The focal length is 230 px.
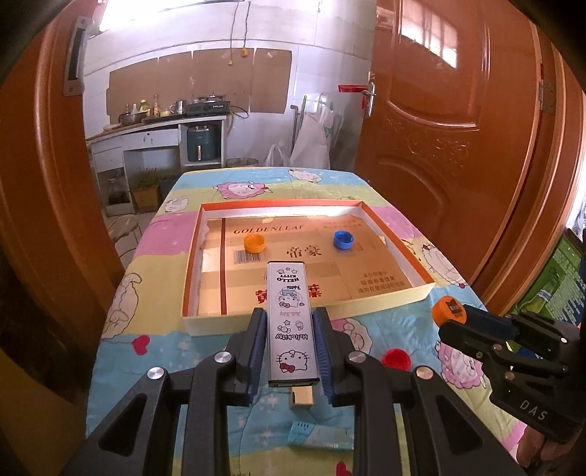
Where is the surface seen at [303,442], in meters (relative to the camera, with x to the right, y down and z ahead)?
(0.009, 0.142, 0.127)

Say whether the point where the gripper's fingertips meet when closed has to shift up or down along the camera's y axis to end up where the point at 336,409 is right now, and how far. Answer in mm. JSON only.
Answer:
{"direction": "down", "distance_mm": 98}

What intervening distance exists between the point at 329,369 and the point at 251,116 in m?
2.13

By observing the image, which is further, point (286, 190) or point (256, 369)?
point (286, 190)

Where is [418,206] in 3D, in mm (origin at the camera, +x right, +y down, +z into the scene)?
(461, -180, 710)

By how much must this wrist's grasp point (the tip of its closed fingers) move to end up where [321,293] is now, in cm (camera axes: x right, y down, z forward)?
(3.7, 1.0, 13.3)

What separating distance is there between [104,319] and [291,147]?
205.3 centimetres

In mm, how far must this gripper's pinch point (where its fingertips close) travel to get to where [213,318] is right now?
91

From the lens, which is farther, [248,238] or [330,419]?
[248,238]

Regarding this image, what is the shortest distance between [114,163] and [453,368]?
2.10 metres

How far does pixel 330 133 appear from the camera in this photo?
1.35 meters

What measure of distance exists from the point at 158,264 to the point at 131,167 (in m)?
1.76

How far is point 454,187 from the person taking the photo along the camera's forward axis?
534 mm

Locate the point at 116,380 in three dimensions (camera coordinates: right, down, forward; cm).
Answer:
(-16.6, 11.9, 13.9)

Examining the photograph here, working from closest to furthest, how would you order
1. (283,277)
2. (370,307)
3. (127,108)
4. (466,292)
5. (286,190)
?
(283,277)
(370,307)
(466,292)
(286,190)
(127,108)

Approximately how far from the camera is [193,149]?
4.853 feet

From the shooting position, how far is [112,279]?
222mm

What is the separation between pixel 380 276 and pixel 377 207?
0.25 m

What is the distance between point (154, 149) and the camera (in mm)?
1513

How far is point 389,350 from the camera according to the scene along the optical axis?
19.6cm

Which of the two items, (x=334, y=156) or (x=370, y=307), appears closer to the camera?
(x=370, y=307)

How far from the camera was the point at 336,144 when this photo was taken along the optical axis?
5.095 ft

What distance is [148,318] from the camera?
203 millimetres

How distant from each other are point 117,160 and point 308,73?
5.960ft

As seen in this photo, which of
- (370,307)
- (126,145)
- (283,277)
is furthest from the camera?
(126,145)

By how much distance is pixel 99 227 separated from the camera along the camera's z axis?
0.646ft

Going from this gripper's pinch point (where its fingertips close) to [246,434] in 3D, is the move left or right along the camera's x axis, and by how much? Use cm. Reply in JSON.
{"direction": "left", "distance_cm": 3.5}
